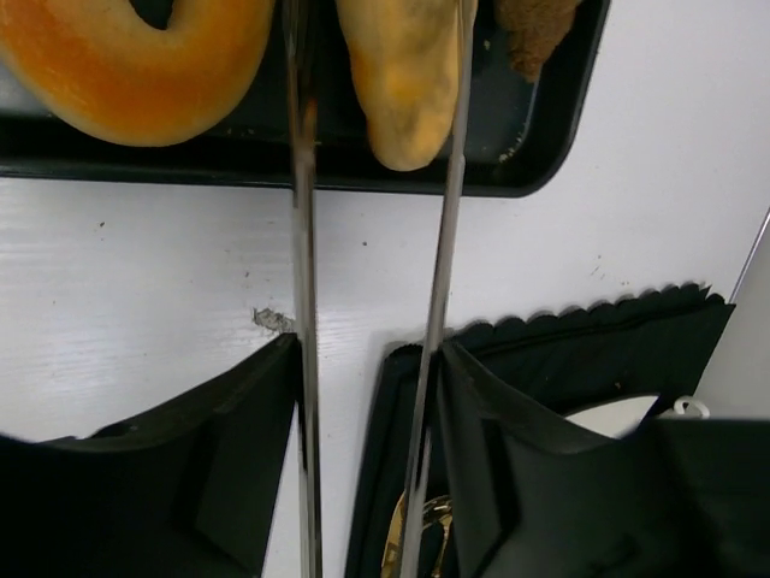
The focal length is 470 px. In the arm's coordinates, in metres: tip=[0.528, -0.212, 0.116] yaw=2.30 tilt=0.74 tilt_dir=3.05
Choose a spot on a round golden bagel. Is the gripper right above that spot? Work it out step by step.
Round golden bagel: pixel (132, 60)
Spot straight below the gripper: (263, 264)
Offset right in the image ≈ -0.044 m
Offset up in the image ≈ 0.082 m
Image right, in the arm's axes = (cos(yaw), sin(yaw)) = (cos(2.30), sin(2.30)) = (-0.666, 0.746)
Image up, in the arm's axes = (-sin(yaw), cos(yaw)) = (-0.746, -0.666)
Move = offset right × image right + offset up × image up = -0.044 × (-0.666, 0.746) + 0.082 × (-0.746, -0.666) = (-0.032, -0.087) m
Target = tip + move = (0.528, -0.212) + (-0.032, -0.087) = (0.496, -0.299) m
Length of the move = √((-0.032)² + (-0.087)²) = 0.093 m
Lined up (within 0.02 m)? 0.093 ≥ 0.02, so no
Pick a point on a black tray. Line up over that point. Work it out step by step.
Black tray: pixel (529, 157)
Spot straight below the gripper: (263, 264)
Offset right in the image ≈ 0.158 m
Offset up in the image ≈ 0.040 m
Image right, in the arm's axes = (cos(yaw), sin(yaw)) = (cos(2.30), sin(2.30)) = (-0.666, 0.746)
Image up, in the arm's axes = (-sin(yaw), cos(yaw)) = (-0.746, -0.666)
Move = offset right × image right + offset up × image up = 0.158 × (-0.666, 0.746) + 0.040 × (-0.746, -0.666) = (-0.135, 0.091) m
Target = tip + move = (0.528, -0.212) + (-0.135, 0.091) = (0.393, -0.121) m
Length of the move = √((-0.135)² + 0.091²) = 0.163 m
Already lined up (within 0.02 m)? 0.163 ≥ 0.02, so no
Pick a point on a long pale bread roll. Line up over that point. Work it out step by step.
Long pale bread roll: pixel (403, 72)
Spot straight below the gripper: (263, 264)
Offset right in the image ≈ 0.045 m
Offset up in the image ≈ 0.080 m
Image right, in the arm's axes = (cos(yaw), sin(yaw)) = (cos(2.30), sin(2.30)) = (-0.666, 0.746)
Image up, in the arm's axes = (-sin(yaw), cos(yaw)) = (-0.746, -0.666)
Move = offset right × image right + offset up × image up = 0.045 × (-0.666, 0.746) + 0.080 × (-0.746, -0.666) = (-0.090, -0.020) m
Target = tip + move = (0.528, -0.212) + (-0.090, -0.020) = (0.438, -0.232) m
Length of the move = √((-0.090)² + (-0.020)²) = 0.092 m
Already lined up (within 0.02 m)? 0.092 ≥ 0.02, so no
